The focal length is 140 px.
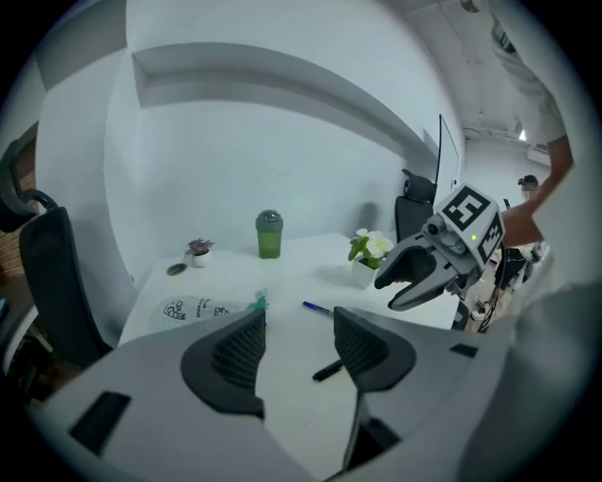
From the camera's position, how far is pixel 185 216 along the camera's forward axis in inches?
18.13

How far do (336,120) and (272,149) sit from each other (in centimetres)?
40.0

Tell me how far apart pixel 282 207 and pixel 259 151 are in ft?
0.875

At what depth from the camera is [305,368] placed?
0.548 feet

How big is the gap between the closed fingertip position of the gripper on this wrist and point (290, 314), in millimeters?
186

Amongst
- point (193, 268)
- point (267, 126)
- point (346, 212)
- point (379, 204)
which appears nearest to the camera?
point (193, 268)

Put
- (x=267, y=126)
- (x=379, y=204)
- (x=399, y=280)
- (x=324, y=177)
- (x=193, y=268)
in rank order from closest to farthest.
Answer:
(x=399, y=280), (x=193, y=268), (x=267, y=126), (x=324, y=177), (x=379, y=204)

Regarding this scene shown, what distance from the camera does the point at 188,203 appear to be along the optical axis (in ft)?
1.482

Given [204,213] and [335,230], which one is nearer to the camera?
[204,213]

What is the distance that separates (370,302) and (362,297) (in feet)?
0.078

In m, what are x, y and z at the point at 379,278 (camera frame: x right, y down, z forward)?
(0.122, 0.060, 0.200)

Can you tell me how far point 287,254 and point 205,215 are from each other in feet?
1.194

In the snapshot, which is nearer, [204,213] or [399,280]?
[399,280]

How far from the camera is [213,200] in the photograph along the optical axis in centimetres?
49.5

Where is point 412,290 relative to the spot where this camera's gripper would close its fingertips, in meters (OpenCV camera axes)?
(0.138, 0.014, 0.042)

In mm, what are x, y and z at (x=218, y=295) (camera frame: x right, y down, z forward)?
(-192, 130, 291)

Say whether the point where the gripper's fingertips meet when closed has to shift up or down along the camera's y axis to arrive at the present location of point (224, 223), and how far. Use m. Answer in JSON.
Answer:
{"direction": "up", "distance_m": 0.119}

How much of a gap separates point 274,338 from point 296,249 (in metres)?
0.373

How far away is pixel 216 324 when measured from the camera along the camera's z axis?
0.065 m

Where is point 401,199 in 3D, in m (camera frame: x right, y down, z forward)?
(0.529, -0.214, 0.644)

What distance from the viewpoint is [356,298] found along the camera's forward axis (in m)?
0.313

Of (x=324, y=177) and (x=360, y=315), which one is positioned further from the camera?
(x=324, y=177)

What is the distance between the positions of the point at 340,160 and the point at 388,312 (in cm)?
74.1

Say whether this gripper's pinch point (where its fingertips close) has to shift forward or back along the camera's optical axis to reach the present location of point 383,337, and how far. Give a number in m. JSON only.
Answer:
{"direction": "back", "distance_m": 0.058}

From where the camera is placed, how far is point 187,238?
0.489 meters

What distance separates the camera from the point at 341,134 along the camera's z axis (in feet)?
2.134

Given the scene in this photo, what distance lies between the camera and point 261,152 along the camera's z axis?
1.694ft
